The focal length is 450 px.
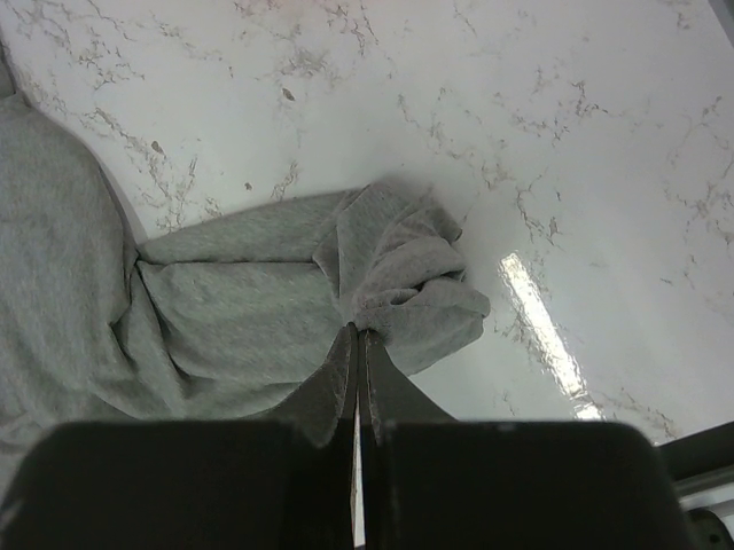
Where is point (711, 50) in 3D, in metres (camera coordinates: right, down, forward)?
(0.224, -0.146, 0.288)

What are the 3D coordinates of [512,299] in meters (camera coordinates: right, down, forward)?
(0.108, 0.017, 0.328)

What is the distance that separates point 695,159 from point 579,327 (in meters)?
0.134

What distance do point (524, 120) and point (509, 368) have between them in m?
0.180

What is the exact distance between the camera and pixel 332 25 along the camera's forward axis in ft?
1.132

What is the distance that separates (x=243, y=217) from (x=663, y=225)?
312 mm

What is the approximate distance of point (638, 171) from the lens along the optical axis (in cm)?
30.2

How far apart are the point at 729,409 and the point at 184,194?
1.454 feet

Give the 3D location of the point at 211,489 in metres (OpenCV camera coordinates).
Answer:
(-0.011, 0.015, 0.031)

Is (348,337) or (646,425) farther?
(646,425)

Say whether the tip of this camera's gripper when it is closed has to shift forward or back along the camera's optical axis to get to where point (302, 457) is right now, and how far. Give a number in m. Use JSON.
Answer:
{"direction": "back", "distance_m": 0.108}

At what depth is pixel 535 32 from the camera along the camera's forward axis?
31.1 cm

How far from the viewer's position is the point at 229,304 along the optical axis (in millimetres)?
364

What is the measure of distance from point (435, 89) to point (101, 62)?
30.0cm

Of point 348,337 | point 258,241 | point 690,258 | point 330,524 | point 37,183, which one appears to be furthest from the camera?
point 37,183

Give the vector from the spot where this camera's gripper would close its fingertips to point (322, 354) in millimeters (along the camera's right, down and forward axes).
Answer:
(-30, 40, 197)

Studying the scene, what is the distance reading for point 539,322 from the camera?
0.325m

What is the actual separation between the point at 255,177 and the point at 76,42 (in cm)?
21.7

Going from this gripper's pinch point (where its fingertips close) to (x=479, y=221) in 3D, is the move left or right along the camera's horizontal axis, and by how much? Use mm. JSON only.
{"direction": "right", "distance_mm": 86}

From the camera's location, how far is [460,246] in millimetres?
334

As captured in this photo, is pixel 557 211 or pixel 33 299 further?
pixel 33 299

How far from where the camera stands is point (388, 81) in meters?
0.338

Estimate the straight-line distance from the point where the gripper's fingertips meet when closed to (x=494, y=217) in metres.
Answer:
0.212

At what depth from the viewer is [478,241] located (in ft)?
1.085

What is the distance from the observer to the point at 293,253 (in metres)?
0.360

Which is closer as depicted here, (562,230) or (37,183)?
(562,230)

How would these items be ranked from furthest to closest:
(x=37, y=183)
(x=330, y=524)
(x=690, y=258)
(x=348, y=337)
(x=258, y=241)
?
(x=37, y=183)
(x=258, y=241)
(x=690, y=258)
(x=348, y=337)
(x=330, y=524)
